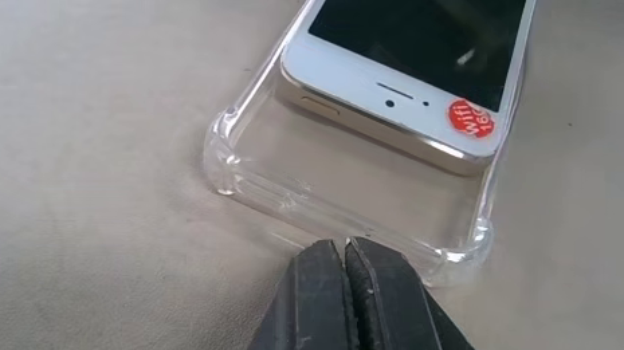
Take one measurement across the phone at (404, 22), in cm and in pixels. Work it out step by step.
Actual size ~ 5.8 cm
Endpoints: (312, 4), (524, 47)
Size in pixels = sqrt((524 - 312)**2 + (47 - 4)**2) = 216 px
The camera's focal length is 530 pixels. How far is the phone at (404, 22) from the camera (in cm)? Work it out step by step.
Distance = focal length * actual size / size in pixels = 530 * 5.8 / 216 = 14.2 cm
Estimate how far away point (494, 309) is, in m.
0.12
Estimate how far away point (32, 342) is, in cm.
9.1
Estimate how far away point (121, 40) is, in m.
0.13
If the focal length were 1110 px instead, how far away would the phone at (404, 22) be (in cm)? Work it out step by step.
Distance = focal length * actual size / size in pixels = 1110 * 5.8 / 216 = 29.8 cm
